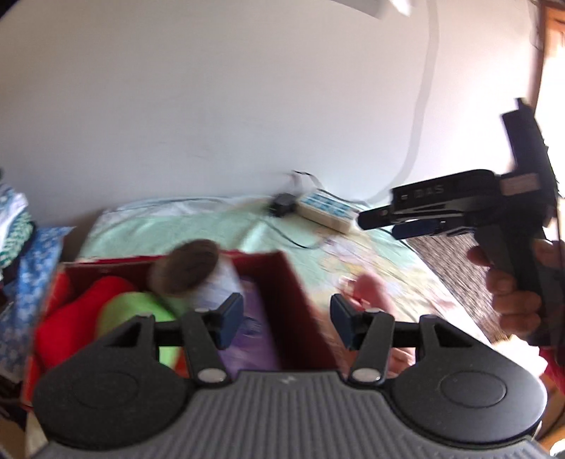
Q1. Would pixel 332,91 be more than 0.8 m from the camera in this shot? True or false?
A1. False.

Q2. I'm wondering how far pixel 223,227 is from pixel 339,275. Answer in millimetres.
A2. I'd say 238 mm.

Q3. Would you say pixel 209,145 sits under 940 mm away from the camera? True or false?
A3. True.

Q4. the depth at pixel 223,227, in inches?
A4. Roughly 19.9 in.

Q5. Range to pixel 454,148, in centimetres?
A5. Roughly 79.1 cm.

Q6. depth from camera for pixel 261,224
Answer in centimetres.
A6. Its depth is about 53.0 cm.

